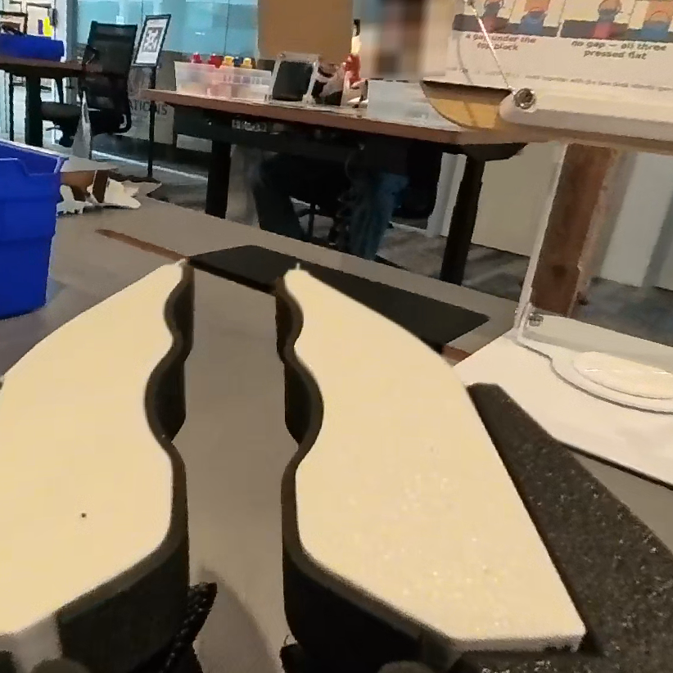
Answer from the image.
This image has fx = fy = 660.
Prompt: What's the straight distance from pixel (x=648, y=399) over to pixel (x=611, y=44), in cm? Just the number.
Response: 21

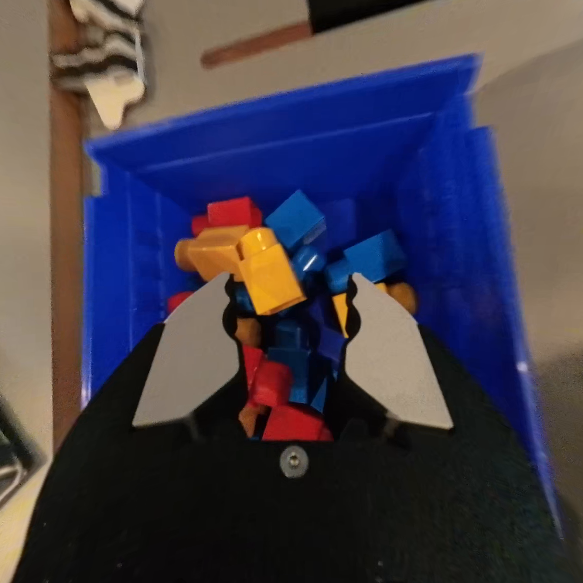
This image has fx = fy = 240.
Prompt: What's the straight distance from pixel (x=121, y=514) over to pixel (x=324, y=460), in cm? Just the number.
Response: 4

